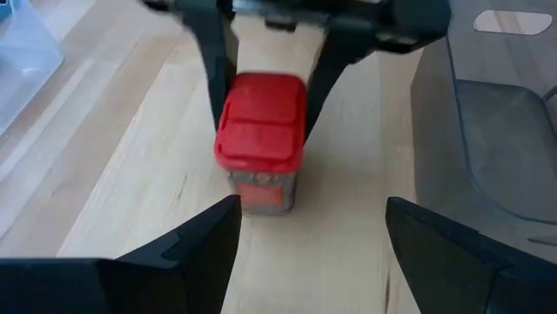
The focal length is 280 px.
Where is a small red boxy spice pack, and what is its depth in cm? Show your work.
Pixel: (262, 126)
Endpoints: (216, 139), (302, 147)
Apparent span = sqrt((302 - 216)**2 + (147 - 139)**2) = 86 px
Physical span ~ 4.7 cm
Depth = focal length * physical span / apparent span = 280 * 4.7 / 86 = 15.3 cm
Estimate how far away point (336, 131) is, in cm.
25.8
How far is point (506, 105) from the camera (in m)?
0.269
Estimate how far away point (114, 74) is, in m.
0.303
